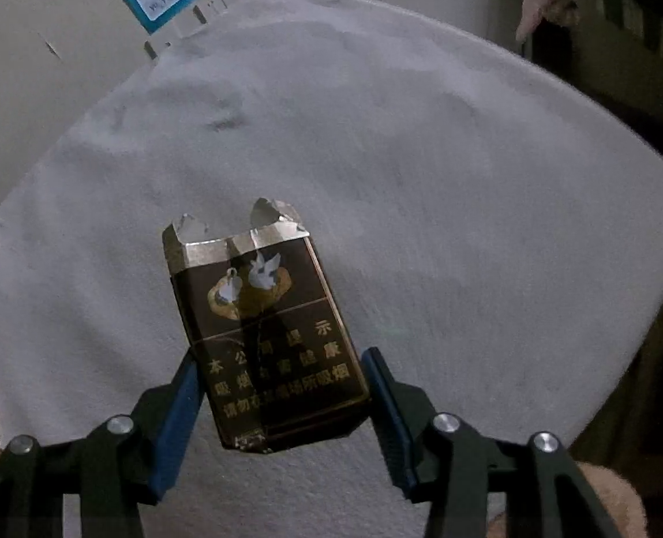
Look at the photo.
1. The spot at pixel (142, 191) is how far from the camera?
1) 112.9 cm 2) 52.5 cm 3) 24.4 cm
3
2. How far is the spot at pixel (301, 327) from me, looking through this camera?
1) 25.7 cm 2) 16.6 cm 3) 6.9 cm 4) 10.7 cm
4
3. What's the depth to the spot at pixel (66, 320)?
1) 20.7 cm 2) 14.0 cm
1
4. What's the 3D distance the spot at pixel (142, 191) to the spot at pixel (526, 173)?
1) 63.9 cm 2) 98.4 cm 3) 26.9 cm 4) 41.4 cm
3
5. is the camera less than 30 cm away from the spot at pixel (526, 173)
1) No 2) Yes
2
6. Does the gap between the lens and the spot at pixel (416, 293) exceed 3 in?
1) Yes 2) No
1
